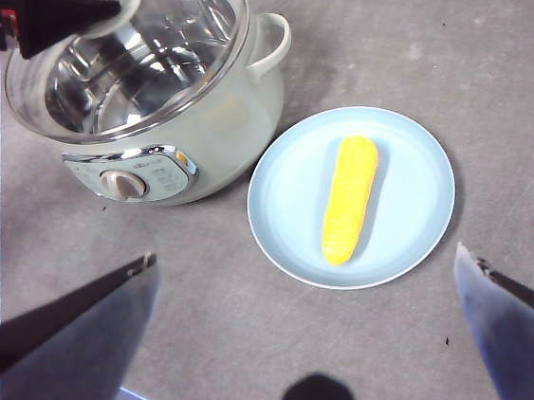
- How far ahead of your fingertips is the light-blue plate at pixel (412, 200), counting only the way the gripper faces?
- In the gripper's forward direction, the gap from the tips to the light-blue plate measures 26.3 centimeters.
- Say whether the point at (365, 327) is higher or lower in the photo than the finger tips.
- In the photo, the point at (365, 327) appears lower than the finger tips.
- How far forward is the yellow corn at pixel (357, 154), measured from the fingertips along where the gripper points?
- The gripper's remaining advance to be level with the yellow corn is 27.5 centimeters.
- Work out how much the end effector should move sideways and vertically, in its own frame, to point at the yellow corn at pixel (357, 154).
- The alignment correction needed for the yellow corn at pixel (357, 154) in the gripper's frame is 4.5 centimeters right and 5.1 centimeters down.
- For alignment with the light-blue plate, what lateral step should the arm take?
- To line the gripper up with the light-blue plate, it needs to move 9.8 centimeters right.
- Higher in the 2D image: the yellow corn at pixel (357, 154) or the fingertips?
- In the 2D image, the yellow corn at pixel (357, 154) appears higher than the fingertips.
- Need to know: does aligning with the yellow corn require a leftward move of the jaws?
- No
